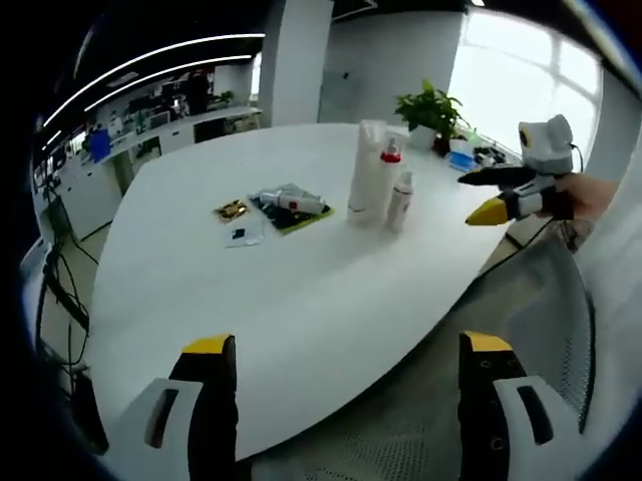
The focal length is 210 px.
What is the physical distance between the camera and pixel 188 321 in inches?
7.94

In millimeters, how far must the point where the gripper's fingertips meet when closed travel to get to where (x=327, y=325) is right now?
116

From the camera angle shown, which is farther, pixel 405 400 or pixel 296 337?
pixel 296 337

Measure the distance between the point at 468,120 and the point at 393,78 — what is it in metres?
1.13

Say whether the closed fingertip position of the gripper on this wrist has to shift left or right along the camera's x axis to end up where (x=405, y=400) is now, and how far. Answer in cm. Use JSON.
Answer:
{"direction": "right", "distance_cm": 6.9}

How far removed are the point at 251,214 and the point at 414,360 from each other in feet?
1.18

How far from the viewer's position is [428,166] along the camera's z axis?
73.7 cm

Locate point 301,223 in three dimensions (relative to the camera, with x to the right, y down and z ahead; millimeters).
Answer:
(-70, -40, 365)

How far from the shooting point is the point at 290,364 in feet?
0.63

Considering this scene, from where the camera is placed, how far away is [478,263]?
1.121 feet

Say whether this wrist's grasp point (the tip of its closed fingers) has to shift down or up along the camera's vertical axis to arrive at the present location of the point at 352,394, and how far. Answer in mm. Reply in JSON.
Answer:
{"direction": "down", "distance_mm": 96}

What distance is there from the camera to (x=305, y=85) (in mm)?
2195

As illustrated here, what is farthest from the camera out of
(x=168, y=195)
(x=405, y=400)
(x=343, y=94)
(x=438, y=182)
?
(x=343, y=94)

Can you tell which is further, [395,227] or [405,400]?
[395,227]

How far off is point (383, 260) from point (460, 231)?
0.22m

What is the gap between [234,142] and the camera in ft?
2.52

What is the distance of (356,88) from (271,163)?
2.84 m

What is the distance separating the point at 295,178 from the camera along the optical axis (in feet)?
1.66

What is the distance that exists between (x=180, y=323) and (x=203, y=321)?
0.04 metres

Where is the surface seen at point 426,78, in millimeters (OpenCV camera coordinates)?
(1016, -2003, 1778)

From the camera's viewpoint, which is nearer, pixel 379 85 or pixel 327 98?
pixel 379 85

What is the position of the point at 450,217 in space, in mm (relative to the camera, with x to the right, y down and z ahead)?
(259, -68, 453)

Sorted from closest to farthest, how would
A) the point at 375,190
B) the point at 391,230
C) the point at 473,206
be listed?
the point at 375,190
the point at 391,230
the point at 473,206

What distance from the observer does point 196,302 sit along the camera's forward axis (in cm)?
22.4

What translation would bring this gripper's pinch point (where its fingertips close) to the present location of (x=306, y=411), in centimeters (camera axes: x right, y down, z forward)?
(-3.1, 10.7, 3.1)

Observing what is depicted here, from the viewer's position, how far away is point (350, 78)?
2434 mm

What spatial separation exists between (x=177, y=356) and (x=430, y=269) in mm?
378
